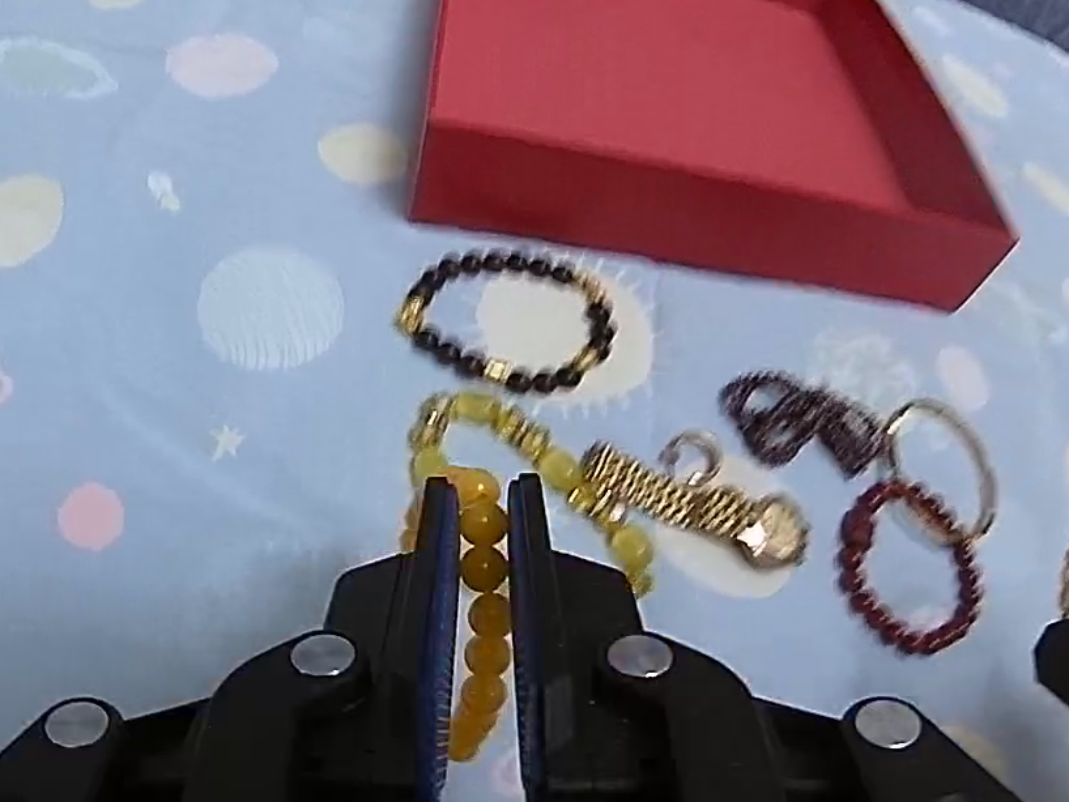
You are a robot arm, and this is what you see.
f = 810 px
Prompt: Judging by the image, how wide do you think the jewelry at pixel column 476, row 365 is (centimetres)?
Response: 6.7

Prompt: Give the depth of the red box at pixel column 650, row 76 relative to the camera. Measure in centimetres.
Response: 36.8

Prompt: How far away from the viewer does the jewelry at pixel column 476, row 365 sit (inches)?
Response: 9.6

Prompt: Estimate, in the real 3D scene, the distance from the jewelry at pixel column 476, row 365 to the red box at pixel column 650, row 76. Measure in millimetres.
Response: 194

